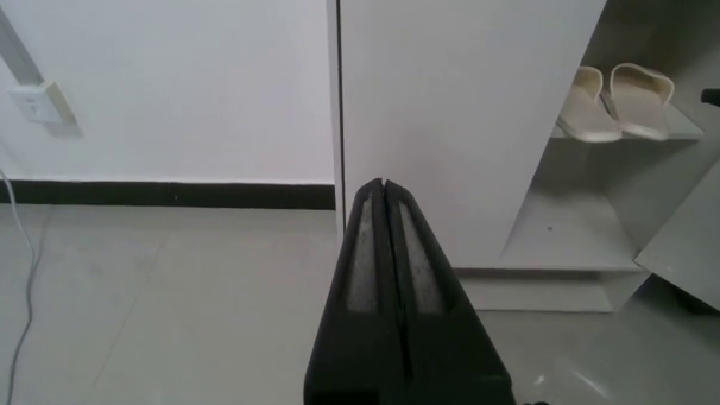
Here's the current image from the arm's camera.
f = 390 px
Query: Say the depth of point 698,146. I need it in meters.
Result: Around 0.439 m.
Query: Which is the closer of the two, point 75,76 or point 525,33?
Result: Point 525,33.
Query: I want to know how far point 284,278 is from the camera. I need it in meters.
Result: Around 0.631 m.
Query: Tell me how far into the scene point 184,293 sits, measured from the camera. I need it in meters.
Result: Around 0.609 m.
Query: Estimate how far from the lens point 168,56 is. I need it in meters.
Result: Around 0.550 m.
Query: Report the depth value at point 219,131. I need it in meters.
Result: Around 0.628 m.
